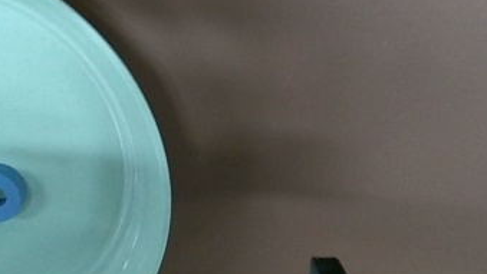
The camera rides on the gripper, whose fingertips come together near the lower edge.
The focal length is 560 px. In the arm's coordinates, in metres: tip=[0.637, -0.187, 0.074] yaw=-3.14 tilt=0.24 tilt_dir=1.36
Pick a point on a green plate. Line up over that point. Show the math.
Green plate: at (128, 139)
Where the gripper would land: (162, 180)
Offset right in the picture ≈ -0.014 m
Offset up in the picture ≈ 0.011 m
Picture right, in the arm's axes = (cos(yaw), sin(yaw)) = (cos(-3.14), sin(-3.14)) = (-1.000, -0.002)
Picture up, in the arm's axes = (-sin(yaw), cos(yaw)) = (0.002, -1.000)
Move = offset right × picture right + offset up × picture up = -0.014 × (-1.000, -0.002) + 0.011 × (0.002, -1.000) = (0.014, -0.011) m
Goal = tip + move = (0.637, -0.187) + (0.014, -0.011) = (0.651, -0.198) m
Length of the move = √(0.014² + (-0.011)²) = 0.018 m
Lined up before the move (within 0.02 m)? 0.018 < 0.02, so yes
